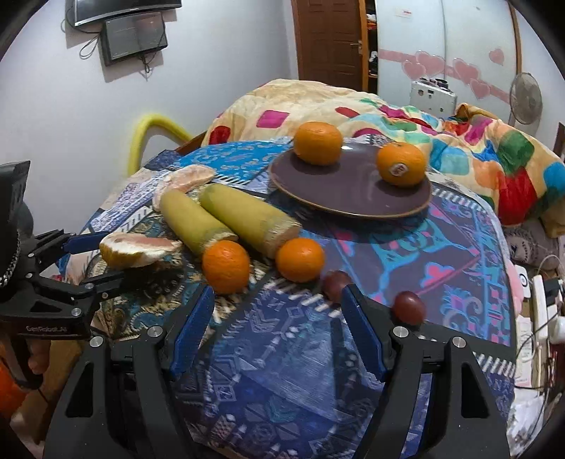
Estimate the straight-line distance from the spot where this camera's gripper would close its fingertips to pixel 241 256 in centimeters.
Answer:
3.5

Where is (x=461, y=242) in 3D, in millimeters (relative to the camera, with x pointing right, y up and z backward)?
(187, -8, -161)

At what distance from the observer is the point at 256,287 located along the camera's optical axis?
0.509ft

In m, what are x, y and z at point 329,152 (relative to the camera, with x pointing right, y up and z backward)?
(0.066, 0.100, -0.249)

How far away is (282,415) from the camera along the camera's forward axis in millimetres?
87

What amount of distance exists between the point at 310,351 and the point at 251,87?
2224 mm

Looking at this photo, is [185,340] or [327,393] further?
[327,393]

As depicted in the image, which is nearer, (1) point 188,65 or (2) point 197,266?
(2) point 197,266

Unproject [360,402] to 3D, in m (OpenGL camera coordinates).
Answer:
(0.047, -0.093, -0.087)

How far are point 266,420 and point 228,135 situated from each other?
0.75 metres

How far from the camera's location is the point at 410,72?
3.956 feet

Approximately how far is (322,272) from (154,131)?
4.494ft

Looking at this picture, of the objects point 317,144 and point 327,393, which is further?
point 317,144

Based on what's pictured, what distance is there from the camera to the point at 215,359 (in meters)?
0.11

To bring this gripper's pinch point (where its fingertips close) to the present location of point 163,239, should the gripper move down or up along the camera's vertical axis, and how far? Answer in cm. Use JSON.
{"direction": "up", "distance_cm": 3.2}

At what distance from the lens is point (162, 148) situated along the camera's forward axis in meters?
1.20

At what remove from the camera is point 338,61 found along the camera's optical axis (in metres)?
1.86

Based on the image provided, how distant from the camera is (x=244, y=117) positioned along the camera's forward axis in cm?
66.3

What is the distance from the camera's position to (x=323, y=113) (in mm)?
543

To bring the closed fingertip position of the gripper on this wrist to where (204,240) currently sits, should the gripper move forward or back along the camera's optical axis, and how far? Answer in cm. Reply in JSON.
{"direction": "forward", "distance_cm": 3.0}

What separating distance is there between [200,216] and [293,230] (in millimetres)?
80

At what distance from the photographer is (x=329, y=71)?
2.01 m

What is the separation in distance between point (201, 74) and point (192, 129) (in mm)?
439

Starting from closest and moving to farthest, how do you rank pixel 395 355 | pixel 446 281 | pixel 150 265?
pixel 395 355 < pixel 446 281 < pixel 150 265

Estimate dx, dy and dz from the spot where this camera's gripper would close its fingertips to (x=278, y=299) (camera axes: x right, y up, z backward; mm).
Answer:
(0, -9, -17)

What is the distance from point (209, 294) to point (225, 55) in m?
1.96

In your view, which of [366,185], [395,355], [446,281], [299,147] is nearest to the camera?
[395,355]
